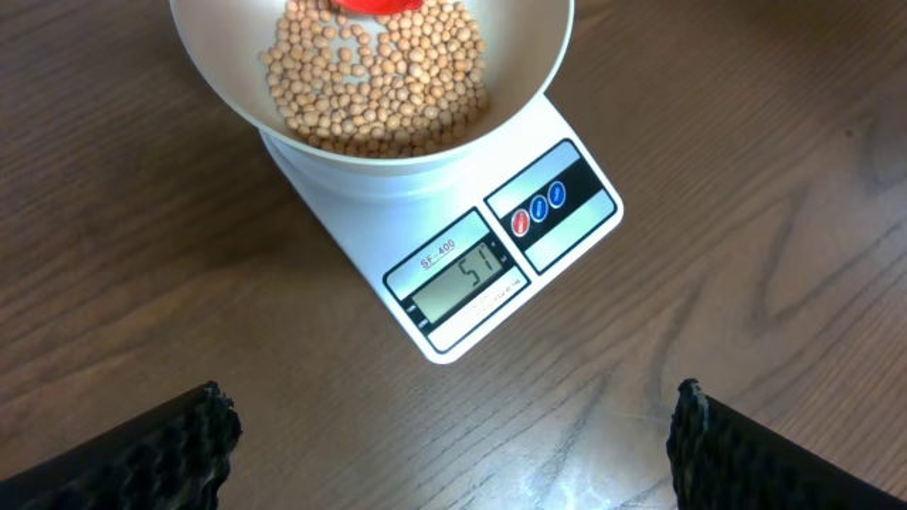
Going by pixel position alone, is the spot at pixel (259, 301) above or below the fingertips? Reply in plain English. In the photo, the spot at pixel (259, 301) is above the fingertips.
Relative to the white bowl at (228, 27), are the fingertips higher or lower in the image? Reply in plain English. The fingertips are lower in the image.
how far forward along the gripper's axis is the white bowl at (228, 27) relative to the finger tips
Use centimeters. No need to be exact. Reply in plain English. The white bowl at (228, 27) is 17 cm ahead.
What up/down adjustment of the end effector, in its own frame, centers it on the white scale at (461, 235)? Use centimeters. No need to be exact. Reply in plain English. The gripper should go 3 cm down.
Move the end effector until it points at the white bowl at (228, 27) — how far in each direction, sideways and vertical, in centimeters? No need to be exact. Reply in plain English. Shift it 11 cm left and 7 cm up.
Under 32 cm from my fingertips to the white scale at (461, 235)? yes
